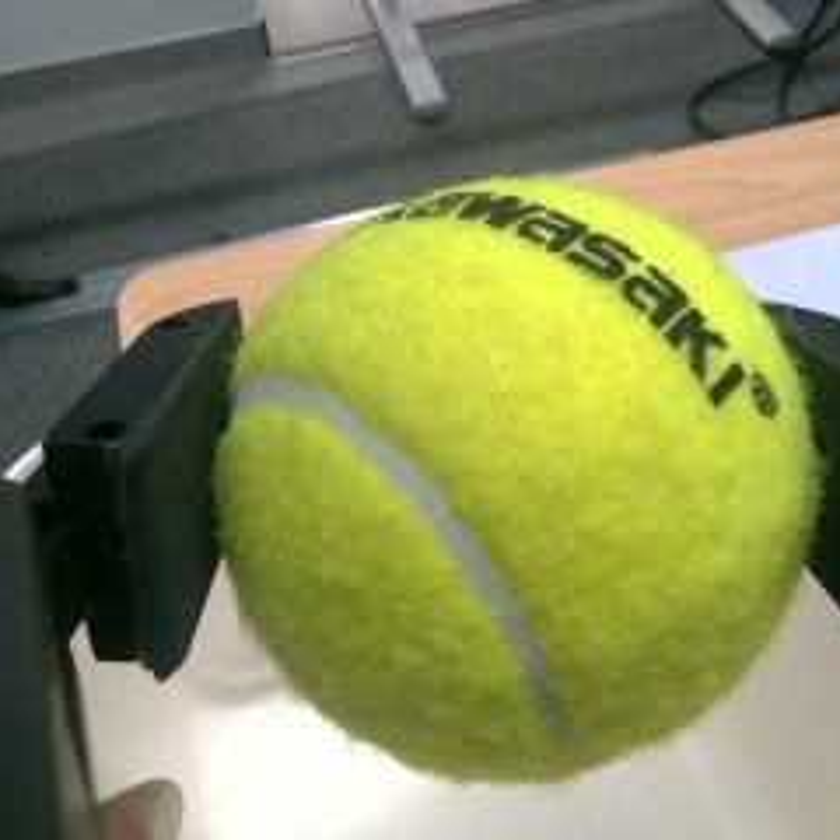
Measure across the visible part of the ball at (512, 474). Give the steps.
Real span ~ 5.3 cm
Endpoints: (401, 208), (629, 754)
Span in pixels = sqrt((629 - 401)**2 + (754 - 208)**2) = 592 px
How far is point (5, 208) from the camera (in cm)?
135.5
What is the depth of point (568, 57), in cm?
160.7
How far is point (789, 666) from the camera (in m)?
0.267
